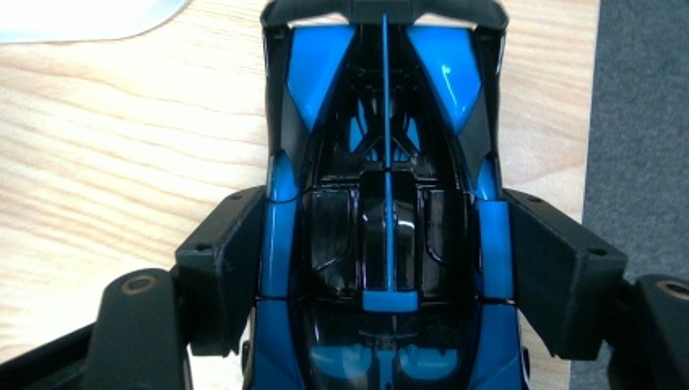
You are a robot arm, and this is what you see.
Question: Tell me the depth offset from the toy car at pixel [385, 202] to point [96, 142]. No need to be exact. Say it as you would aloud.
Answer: Six centimetres

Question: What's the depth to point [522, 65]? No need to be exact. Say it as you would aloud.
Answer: Fifteen centimetres

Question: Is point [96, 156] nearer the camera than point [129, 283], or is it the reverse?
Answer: Point [129, 283]

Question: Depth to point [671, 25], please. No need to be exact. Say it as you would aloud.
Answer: Eighty-three centimetres

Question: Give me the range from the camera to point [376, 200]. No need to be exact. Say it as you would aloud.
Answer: Nine centimetres

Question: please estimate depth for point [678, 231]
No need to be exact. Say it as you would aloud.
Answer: Seventy-two centimetres

